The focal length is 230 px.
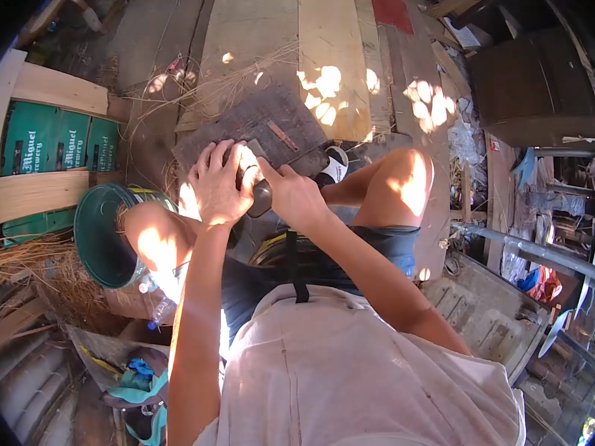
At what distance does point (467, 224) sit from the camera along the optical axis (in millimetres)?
1047

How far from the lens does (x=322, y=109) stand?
0.773m

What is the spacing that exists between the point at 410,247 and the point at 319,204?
0.217 meters

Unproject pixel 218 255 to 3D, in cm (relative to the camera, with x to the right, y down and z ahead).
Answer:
(-12.2, 5.0, 33.9)

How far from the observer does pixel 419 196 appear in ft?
1.236

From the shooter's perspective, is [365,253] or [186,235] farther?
[186,235]

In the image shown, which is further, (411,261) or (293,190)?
(411,261)

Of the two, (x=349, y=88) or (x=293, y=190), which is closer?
(x=293, y=190)

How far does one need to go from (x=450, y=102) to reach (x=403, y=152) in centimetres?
111.6

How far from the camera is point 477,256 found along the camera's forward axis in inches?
44.70

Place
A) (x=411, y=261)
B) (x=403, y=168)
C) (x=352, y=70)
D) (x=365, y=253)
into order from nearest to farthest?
(x=365, y=253) → (x=403, y=168) → (x=411, y=261) → (x=352, y=70)

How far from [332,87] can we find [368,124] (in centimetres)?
20.3

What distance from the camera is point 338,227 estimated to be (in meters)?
0.341

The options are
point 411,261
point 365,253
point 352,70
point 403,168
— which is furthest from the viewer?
point 352,70

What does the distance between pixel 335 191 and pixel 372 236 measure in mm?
271

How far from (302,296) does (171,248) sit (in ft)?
0.802

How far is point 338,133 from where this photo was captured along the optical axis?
796 millimetres

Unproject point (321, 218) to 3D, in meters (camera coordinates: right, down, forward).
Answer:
(0.036, -0.007, 0.343)

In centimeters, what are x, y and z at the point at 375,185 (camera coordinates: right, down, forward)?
(15.5, -7.6, 43.7)

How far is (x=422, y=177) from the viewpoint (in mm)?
369

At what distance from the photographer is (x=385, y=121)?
0.816 meters

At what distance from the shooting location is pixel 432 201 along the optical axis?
35.13 inches

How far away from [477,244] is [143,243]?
164.6 cm
